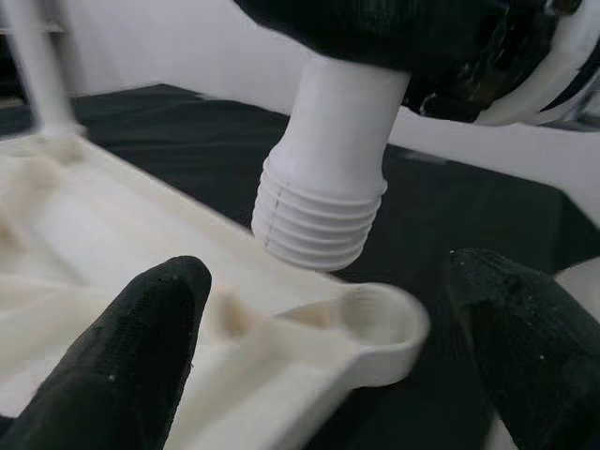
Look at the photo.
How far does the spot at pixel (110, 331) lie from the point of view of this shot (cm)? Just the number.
6.5
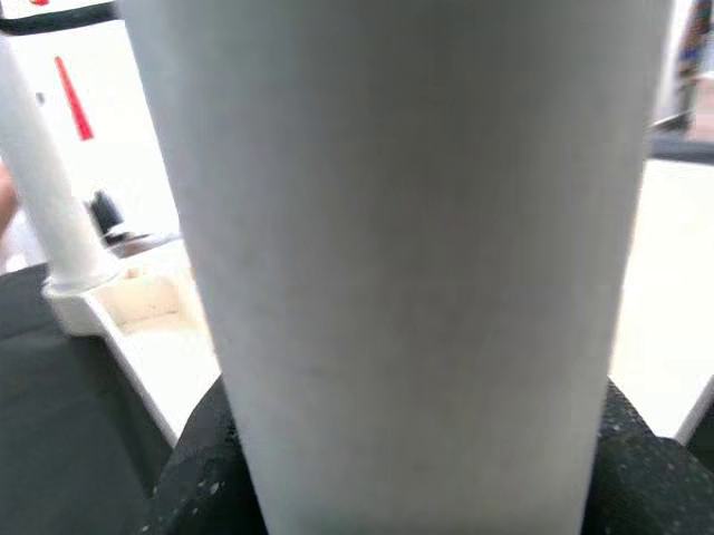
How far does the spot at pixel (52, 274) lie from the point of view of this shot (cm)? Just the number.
34.4
